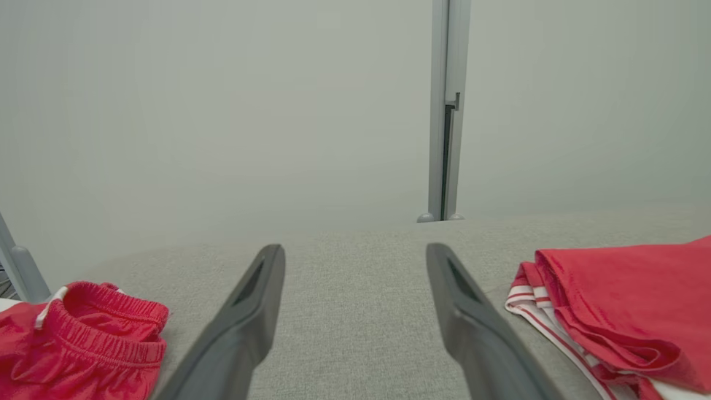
Input: how far past pixel (227, 252) is pixel (618, 76), depth-wise
In inches, please. Answer in a sentence.
Output: Taking pixel (227, 252) as the reference, pixel (618, 76) is farther away by 10.0 inches.
Input: How far does pixel (461, 179) lie from the point of view of this shot, in inches? Answer in a sentence.
Output: Seen from the camera, pixel (461, 179) lies at a depth of 31.5 inches.
Input: does pixel (450, 45) sit further than 13 inches away from the lens
(yes/no)
Output: yes
